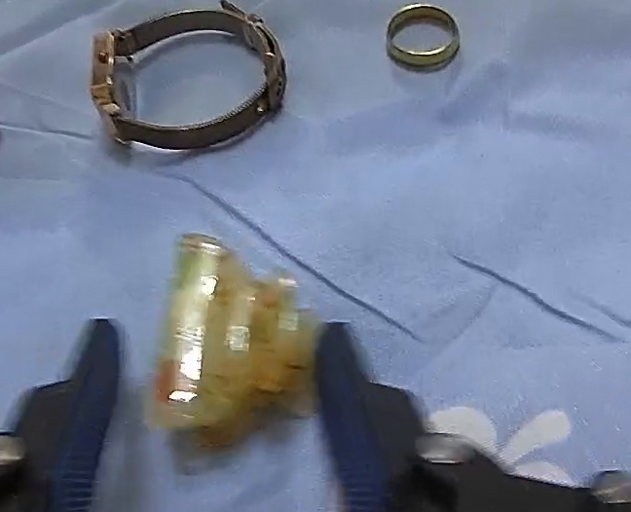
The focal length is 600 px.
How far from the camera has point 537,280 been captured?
130mm

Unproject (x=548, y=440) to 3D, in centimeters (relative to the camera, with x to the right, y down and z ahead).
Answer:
(4.7, 3.7, 11.0)

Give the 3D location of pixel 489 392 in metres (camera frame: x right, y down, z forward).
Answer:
(0.036, 0.029, 0.119)

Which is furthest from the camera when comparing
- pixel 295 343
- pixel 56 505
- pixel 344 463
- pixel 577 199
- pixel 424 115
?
pixel 424 115

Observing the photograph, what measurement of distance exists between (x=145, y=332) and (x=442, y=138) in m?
0.092

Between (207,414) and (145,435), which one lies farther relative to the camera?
(145,435)

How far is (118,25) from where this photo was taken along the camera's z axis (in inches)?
8.08

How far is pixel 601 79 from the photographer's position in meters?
0.155

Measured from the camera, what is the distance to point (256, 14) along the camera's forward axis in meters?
0.193

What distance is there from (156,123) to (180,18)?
4.2 cm

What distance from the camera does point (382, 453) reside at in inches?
3.33

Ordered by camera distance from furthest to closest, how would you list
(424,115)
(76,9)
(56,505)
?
(76,9)
(424,115)
(56,505)

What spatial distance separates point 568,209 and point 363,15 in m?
0.093

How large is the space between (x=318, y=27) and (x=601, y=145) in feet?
0.317

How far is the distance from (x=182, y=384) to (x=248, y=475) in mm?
30

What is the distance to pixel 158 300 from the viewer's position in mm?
149

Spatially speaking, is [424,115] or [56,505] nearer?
[56,505]

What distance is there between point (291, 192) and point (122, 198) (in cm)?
5.0

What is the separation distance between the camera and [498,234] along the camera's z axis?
13.9 centimetres

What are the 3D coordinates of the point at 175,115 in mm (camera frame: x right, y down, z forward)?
(-43, -43, 179)

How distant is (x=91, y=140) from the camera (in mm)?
180

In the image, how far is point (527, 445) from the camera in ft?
0.363

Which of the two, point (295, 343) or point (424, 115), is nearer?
point (295, 343)
